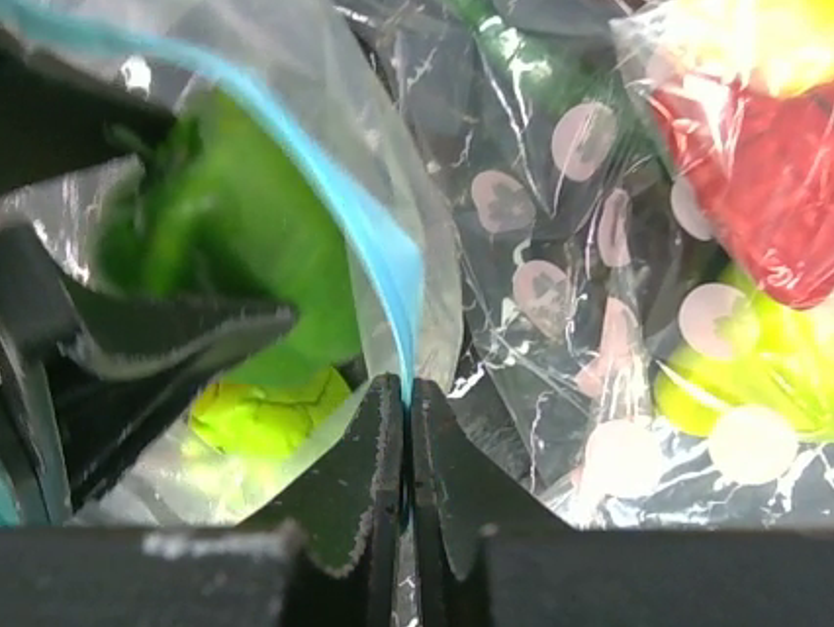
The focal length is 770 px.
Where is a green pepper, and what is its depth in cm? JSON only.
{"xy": [222, 216], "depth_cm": 20.3}
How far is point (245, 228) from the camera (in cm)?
20.5
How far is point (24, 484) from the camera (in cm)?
16.0
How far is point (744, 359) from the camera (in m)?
0.243
